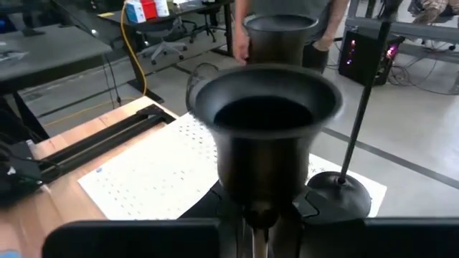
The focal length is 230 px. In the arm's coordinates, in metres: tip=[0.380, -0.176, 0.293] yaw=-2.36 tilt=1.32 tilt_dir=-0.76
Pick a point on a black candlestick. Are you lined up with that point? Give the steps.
Black candlestick: pixel (333, 185)
Spot straight below the gripper: (256, 169)
Gap right in the picture ≈ 0.085 m
Gap up in the picture ≈ 0.092 m, ignoring height (the point only appears below the landing spot because of the viewpoint)
Picture right, in the arm's axes = (cos(yaw), sin(yaw)) = (cos(-2.36), sin(-2.36)) = (-0.710, -0.704)
Picture up, in the arm's axes = (-sin(yaw), cos(yaw)) = (0.704, -0.710)
Move = gap right · picture right + gap up · picture up = 0.085 · (-0.710, -0.704) + 0.092 · (0.704, -0.710) = (0.004, -0.125) m
Target = tip + move = (0.380, -0.176) + (0.004, -0.125) = (0.384, -0.301) m
Length of the move = √(0.004² + (-0.125)²) = 0.125 m
Lined up (within 0.02 m)? 0.125 ≥ 0.02, so no
